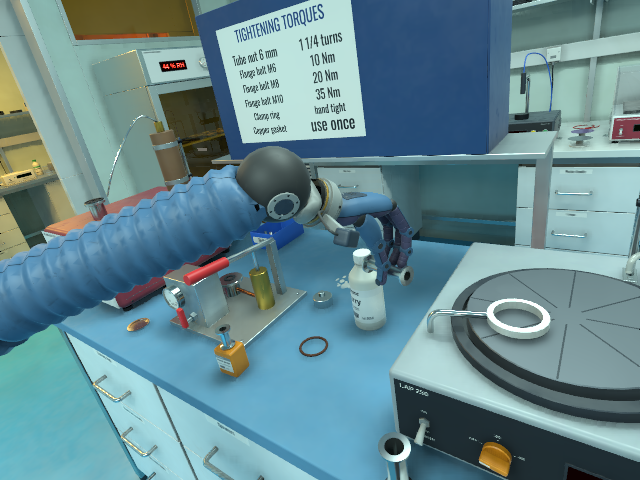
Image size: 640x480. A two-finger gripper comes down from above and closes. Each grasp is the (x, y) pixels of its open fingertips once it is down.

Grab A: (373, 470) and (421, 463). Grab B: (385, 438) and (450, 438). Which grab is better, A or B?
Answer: A

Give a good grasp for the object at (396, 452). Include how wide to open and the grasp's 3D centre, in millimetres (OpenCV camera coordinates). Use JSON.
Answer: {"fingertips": [[372, 464], [420, 462]], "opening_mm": 60, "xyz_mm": [96, 281, 477]}

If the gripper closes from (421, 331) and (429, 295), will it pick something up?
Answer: No

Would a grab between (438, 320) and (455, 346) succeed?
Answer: No

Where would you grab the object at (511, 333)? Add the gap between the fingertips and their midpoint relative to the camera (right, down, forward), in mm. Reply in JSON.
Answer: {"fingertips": [[486, 329], [554, 321]], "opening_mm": 89, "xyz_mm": [266, 114, 502]}

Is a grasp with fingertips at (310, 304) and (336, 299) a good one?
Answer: Yes

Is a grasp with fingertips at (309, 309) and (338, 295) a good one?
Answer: Yes

